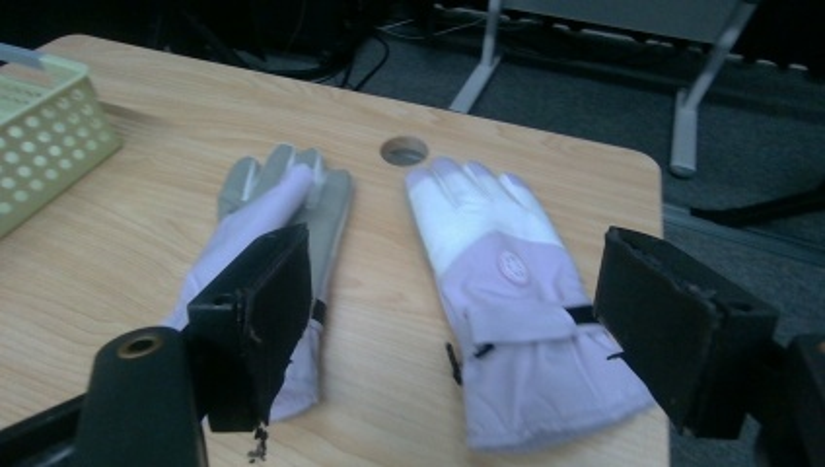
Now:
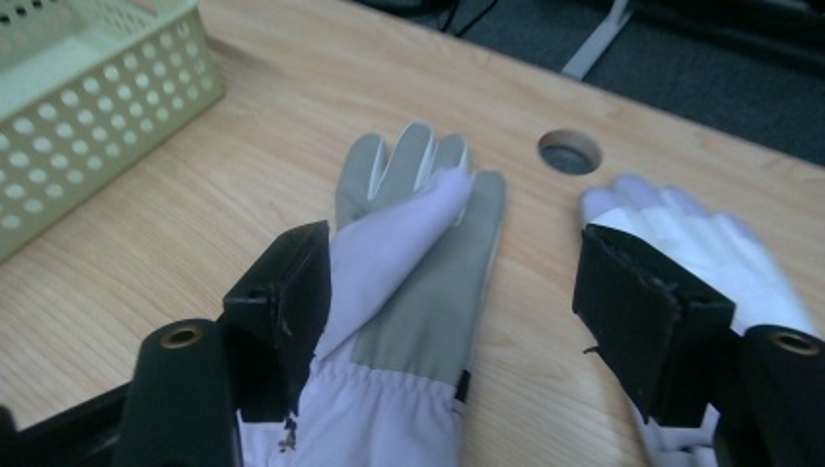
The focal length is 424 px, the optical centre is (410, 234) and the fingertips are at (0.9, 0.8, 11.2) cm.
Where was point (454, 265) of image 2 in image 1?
[310, 236]
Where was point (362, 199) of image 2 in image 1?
[238, 200]
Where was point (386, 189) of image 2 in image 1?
[257, 192]
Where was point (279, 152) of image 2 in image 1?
[172, 182]
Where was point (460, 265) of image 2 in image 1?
[314, 235]
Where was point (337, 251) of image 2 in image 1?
[216, 237]
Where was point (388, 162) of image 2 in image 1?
[259, 174]
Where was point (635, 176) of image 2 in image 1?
[446, 158]
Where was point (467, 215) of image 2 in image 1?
[321, 201]
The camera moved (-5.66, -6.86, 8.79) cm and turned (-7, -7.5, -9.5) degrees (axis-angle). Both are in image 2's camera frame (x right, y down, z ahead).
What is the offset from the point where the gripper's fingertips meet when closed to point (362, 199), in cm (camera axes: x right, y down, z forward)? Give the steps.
Same point in image 1: (238, 200)
Lens distortion: small
With the camera's turn undone = (238, 200) rotated by (7, 7.5, 9.5) degrees = (309, 127)
Disparity in y = 127 - 199 = -72 px
Pixels from centre = 127 - 234 = -107 px
Depth = (focal length * move down - pixels from centre * move ahead) / disparity = (424 * (-6.86) - (-107) * 8.79) / (-72) = (-2908.64 - (-940.53)) / (-72) = -1968.11 / (-72) = 27.3 cm
Right of the camera = (x - centre x) * depth / focal length = (362 - 410) * 27.3 / 424 = -3.1 cm
Down from the camera = (y - centre y) * depth / focal length = (199 - 234) * 27.3 / 424 = -2.3 cm
Offset = (right, down, depth) - fingertips = (-3.1, -2.3, 27.3) - (0.9, 0.8, 11.2) = (-4.0, -3.1, 16.1) cm
Would closing now pinch that exact spot? no
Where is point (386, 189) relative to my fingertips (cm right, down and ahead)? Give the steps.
Same point in image 1: (257, 192)
Lens distortion: small
With the camera's turn undone = (257, 192) rotated by (7, 7.5, 9.5) degrees = (327, 121)
Disparity in y = 121 - 189 = -68 px
Pixels from centre = 121 - 234 = -113 px
Depth = (focal length * move down - pixels from centre * move ahead) / disparity = (424 * (-6.86) - (-113) * 8.79) / (-68) = (-2908.64 - (-993.27)) / (-68) = -1915.37 / (-68) = 28.2 cm
Right of the camera = (x - centre x) * depth / focal length = (386 - 410) * 28.2 / 424 = -1.6 cm
Down from the camera = (y - centre y) * depth / focal length = (189 - 234) * 28.2 / 424 = -3.0 cm
Offset = (right, down, depth) - fingertips = (-1.6, -3.0, 28.2) - (0.9, 0.8, 11.2) = (-2.5, -3.8, 17.0) cm
Would closing now pinch that exact spot? no
